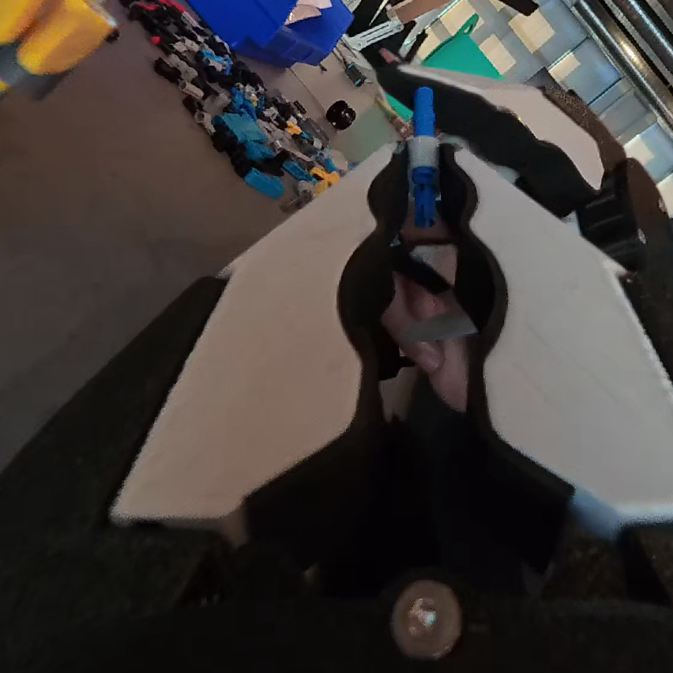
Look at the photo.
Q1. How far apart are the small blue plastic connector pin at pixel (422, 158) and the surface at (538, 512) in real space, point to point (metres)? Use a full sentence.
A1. Measured in 3D, the distance from the small blue plastic connector pin at pixel (422, 158) to the surface at (538, 512) is 0.081 metres.

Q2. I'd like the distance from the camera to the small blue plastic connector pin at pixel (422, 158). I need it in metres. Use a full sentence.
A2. The camera is separated from the small blue plastic connector pin at pixel (422, 158) by 0.129 metres.

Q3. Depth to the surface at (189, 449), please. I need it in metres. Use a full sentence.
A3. Measured from the camera, the surface at (189, 449) is 0.077 metres away.

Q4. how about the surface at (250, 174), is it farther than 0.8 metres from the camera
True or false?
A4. False.

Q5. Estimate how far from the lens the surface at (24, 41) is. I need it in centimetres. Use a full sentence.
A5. The distance between the lens and the surface at (24, 41) is 8.1 centimetres.

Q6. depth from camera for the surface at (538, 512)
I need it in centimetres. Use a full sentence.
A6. The camera sees the surface at (538, 512) at a depth of 7.3 centimetres.

